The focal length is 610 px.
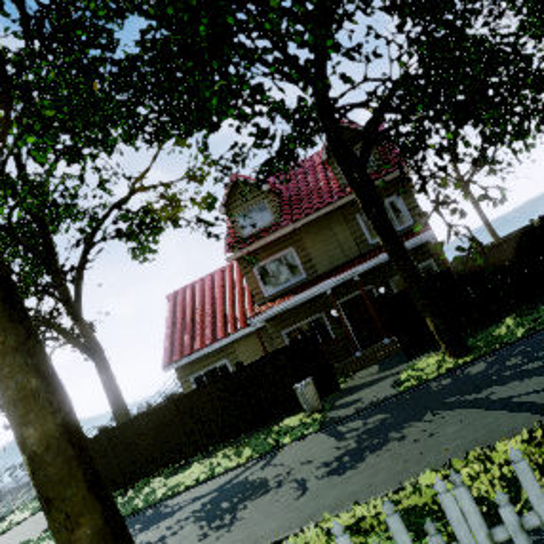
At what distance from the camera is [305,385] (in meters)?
18.3

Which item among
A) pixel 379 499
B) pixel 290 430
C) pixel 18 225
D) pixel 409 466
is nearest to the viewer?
pixel 379 499

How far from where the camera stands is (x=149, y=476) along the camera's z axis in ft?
73.7

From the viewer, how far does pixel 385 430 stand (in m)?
12.3

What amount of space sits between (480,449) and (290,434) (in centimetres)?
905

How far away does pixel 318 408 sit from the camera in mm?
18269

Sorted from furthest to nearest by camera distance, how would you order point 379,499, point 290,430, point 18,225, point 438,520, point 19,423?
point 18,225 > point 290,430 > point 379,499 > point 19,423 > point 438,520

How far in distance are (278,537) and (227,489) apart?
5.54m

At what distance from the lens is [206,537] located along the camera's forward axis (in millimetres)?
11233

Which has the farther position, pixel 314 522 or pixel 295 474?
pixel 295 474

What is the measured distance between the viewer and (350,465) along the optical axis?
11107 millimetres

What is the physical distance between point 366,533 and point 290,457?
23.4ft

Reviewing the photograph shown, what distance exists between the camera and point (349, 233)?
2526 centimetres

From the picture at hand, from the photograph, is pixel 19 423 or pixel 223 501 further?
pixel 223 501

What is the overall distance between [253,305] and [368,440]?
51.9 feet

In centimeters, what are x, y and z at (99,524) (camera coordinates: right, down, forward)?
(-201, 292, 776)

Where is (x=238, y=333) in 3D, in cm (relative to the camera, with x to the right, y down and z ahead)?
(-138, 253, 2710)

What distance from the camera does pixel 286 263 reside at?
26.1m

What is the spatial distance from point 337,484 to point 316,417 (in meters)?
7.06

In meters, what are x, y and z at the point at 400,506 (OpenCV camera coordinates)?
(1.57, 2.79, 7.71)

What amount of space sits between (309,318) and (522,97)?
14.4m

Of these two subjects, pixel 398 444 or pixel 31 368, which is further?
pixel 398 444

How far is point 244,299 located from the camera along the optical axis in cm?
2839
